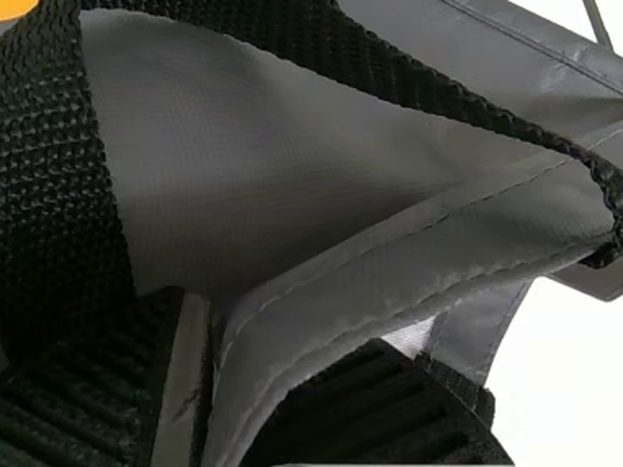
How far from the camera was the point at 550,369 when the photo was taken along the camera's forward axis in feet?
1.38

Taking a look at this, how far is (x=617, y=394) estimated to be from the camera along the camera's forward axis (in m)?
0.45

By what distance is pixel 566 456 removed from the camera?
41.0 cm

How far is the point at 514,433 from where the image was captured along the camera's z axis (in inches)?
15.49
